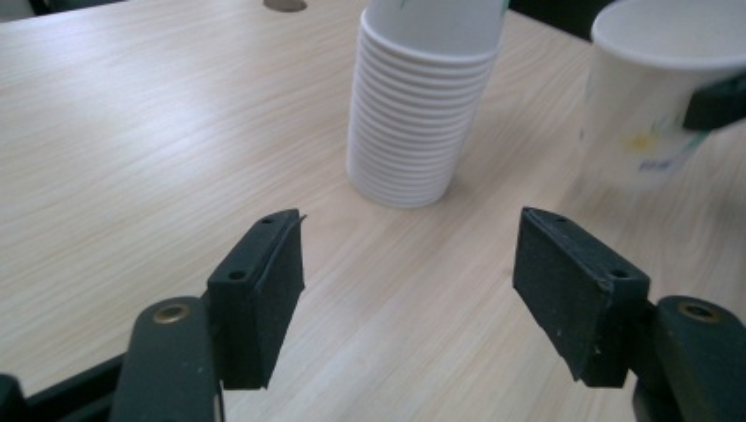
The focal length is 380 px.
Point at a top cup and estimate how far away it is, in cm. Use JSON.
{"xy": [442, 30], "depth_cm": 16.1}
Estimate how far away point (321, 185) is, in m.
0.247
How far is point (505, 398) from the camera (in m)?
0.173
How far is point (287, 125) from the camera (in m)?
0.284
